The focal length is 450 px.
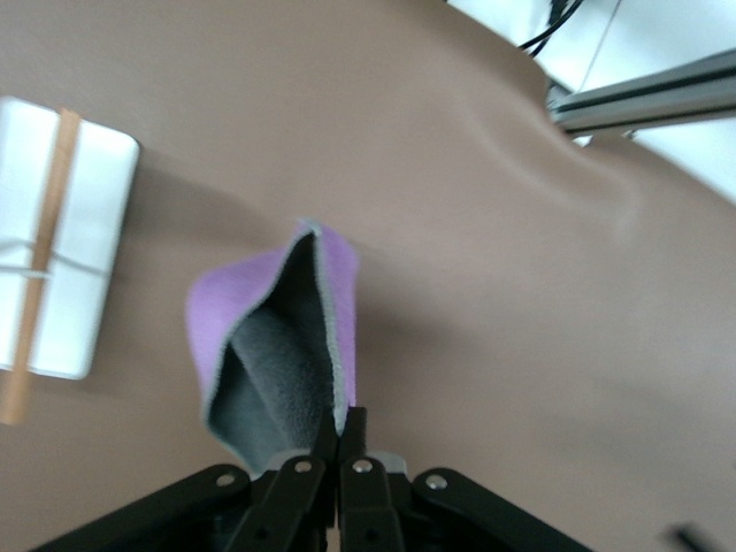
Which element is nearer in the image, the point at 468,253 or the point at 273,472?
the point at 273,472

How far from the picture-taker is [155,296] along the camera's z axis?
0.445 meters

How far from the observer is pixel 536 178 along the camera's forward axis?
546mm

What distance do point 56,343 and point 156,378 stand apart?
9.6 cm

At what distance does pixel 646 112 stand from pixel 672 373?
45.8cm

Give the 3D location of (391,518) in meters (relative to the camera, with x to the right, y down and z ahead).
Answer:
(0.004, 0.049, 0.091)

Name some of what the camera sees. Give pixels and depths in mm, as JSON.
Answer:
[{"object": "towel", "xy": [259, 311], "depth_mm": 213}, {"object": "rack", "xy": [79, 229], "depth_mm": 409}]

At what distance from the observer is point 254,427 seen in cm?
19.9

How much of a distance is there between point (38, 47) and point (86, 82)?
41 mm

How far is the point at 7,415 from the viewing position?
0.337 m

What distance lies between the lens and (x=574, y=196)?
1.861 ft

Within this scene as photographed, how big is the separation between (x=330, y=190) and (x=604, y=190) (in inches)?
14.27

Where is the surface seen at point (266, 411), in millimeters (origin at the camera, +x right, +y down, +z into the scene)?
(-47, 58, 200)

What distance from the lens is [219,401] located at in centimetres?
20.7

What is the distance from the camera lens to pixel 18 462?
1.433 ft

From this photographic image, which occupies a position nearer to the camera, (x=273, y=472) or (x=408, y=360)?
(x=273, y=472)

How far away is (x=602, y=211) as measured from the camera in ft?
1.924

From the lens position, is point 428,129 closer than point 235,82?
No
